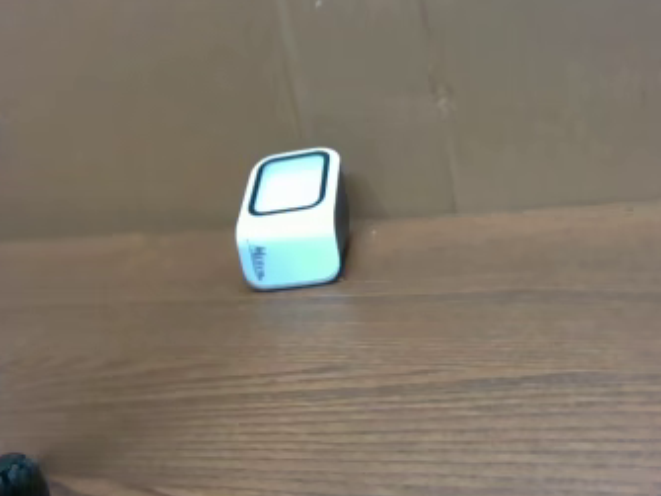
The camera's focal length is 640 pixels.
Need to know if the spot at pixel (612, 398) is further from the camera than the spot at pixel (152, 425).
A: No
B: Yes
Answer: A: No
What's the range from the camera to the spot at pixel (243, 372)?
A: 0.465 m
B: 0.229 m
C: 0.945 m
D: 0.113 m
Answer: A: 0.465 m
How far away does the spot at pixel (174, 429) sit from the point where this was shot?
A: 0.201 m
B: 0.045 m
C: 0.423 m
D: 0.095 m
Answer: C: 0.423 m
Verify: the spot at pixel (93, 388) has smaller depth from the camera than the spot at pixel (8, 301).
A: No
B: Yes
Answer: B: Yes
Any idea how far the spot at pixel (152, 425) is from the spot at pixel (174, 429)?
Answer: 0.018 m.
